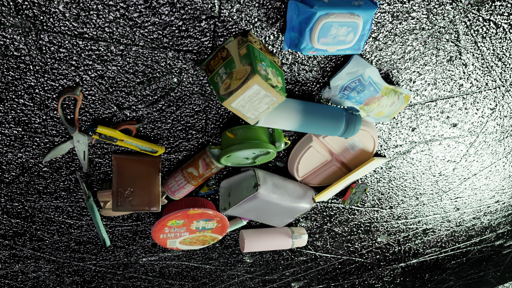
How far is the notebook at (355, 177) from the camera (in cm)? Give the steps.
Edge pixels: (314, 201), (383, 157)
Real size across the line of sight ≈ 20.9 cm
Size in pixels = √((383 − 314)² + (201 − 157)²) = 82 px
Focal length ≈ 370 px
Distance from the camera = focal length × real size / size in pixels = 370 × 20.9 / 82 = 94.3 cm
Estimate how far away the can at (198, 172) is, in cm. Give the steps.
Edge pixels: (165, 191), (220, 151)
Real size across the line of sight ≈ 15.2 cm
Size in pixels = √((220 − 165)² + (191 − 151)²) = 68 px
Distance from the camera = focal length × real size / size in pixels = 370 × 15.2 / 68 = 82.7 cm
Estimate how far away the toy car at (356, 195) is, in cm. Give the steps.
Edge pixels: (363, 182), (347, 205)
Real size across the line of sight ≈ 7.8 cm
Size in pixels = √((363 − 347)² + (205 − 182)²) = 28 px
Distance from the camera = focal length × real size / size in pixels = 370 × 7.8 / 28 = 103.1 cm
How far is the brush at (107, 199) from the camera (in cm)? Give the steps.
Edge pixels: (100, 203), (165, 196)
Real size across the line of sight ≈ 14.7 cm
Size in pixels = √((165 − 100)² + (203 − 196)²) = 65 px
Distance from the camera = focal length × real size / size in pixels = 370 × 14.7 / 65 = 83.7 cm
